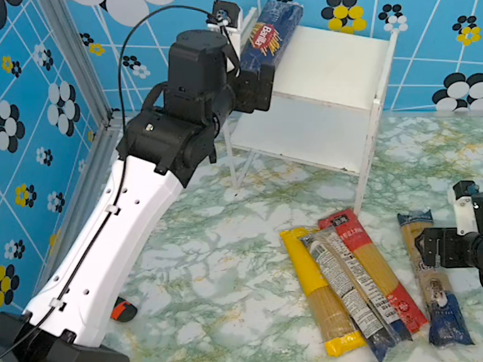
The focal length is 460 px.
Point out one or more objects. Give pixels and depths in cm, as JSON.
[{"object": "red spaghetti bag", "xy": [343, 223], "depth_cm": 97.8}, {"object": "white two-tier shelf", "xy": [322, 107], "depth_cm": 78.8}]
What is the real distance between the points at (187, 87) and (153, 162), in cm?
9.2
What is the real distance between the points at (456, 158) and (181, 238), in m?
0.674
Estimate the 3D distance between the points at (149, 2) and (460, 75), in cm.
76.3
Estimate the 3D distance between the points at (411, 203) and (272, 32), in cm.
49.7
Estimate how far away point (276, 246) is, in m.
0.986
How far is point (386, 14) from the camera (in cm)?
104.7
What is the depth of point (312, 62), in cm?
85.9
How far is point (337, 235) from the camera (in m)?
0.954
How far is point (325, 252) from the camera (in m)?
0.912
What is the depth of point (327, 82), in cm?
81.5
